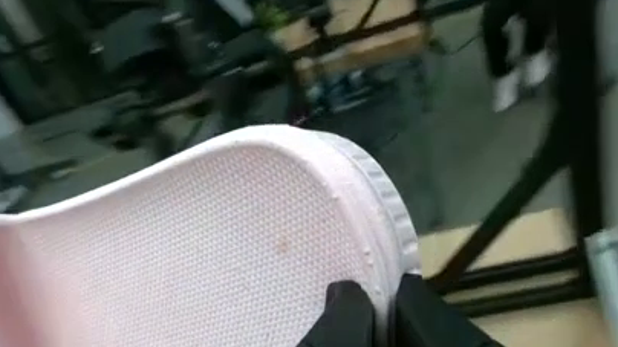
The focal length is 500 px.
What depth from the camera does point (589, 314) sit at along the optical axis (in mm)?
572

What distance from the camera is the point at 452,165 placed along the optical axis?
2.183 metres

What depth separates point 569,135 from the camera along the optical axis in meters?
0.482

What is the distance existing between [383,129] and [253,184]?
2.534 m

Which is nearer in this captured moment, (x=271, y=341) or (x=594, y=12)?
(x=271, y=341)

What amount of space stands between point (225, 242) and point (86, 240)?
52 mm

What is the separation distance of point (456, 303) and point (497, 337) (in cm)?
7.2

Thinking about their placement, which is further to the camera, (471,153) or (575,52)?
(471,153)

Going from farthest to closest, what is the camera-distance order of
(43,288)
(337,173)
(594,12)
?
(594,12), (43,288), (337,173)

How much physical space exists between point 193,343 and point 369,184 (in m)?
0.073

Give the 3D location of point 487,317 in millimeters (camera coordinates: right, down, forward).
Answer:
(235, 189, 624)

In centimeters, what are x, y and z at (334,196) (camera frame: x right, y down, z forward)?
(0.6, 0.5, 10.9)

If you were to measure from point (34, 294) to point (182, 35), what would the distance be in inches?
12.53

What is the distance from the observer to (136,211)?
0.474 ft

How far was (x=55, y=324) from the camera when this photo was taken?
0.541ft

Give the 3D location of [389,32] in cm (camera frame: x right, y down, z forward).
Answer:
(29.6, -51.1, 184.3)

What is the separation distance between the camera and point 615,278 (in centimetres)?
51.9

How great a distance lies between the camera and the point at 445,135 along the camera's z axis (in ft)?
8.010

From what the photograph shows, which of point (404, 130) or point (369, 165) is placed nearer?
point (369, 165)

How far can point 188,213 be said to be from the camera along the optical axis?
0.448ft

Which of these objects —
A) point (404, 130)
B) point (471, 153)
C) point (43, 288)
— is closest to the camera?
point (43, 288)

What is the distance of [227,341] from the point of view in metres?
0.136

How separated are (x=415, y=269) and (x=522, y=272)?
0.613 meters
